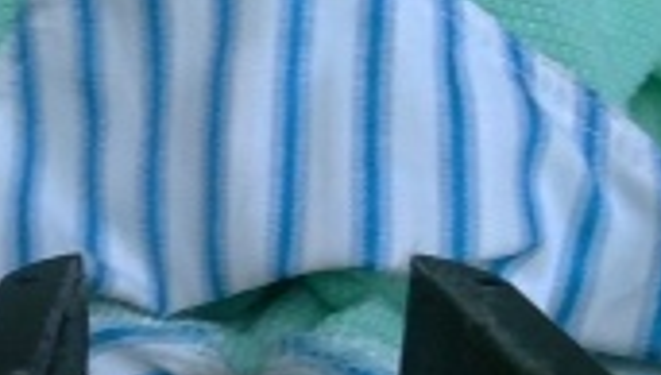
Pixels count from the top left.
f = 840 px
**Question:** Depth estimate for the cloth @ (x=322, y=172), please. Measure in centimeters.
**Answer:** It's 14.4 cm away.

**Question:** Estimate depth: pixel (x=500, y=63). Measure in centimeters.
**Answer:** Maybe 15.1 cm.

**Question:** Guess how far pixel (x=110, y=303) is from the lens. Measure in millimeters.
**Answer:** Estimated at 147 mm.

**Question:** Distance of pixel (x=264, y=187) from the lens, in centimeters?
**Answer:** About 14.3 cm.

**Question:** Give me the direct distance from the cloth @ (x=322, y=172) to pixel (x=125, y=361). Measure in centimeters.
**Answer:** That's roughly 4.7 cm.

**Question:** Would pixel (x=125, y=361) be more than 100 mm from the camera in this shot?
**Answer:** Yes.

